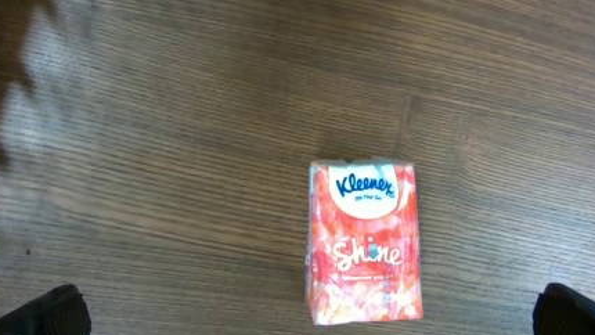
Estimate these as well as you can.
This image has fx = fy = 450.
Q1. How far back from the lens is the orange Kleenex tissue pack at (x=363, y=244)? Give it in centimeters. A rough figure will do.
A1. 21

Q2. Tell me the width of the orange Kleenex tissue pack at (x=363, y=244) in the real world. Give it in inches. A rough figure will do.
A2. 2

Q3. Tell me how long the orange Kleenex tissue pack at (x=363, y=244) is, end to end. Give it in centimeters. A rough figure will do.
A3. 7

